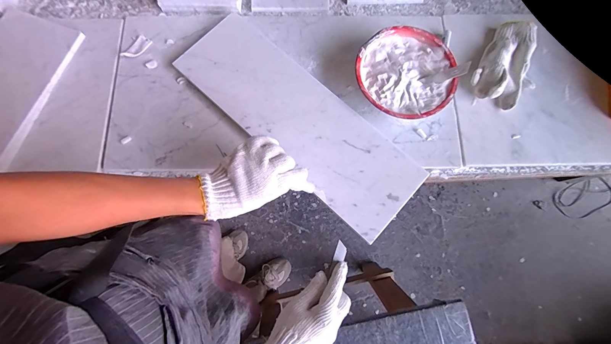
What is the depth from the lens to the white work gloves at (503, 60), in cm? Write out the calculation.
Edges: (533, 22), (496, 105)
Real size parallel to the image plane ≈ 16.6 cm
Apparent size = √((533 − 496)² + (105 − 22)²) = 91 px
Focal length ≈ 290 px
Depth = focal length × real size / apparent size = 290 × 16.6 / 91 = 52.9 cm
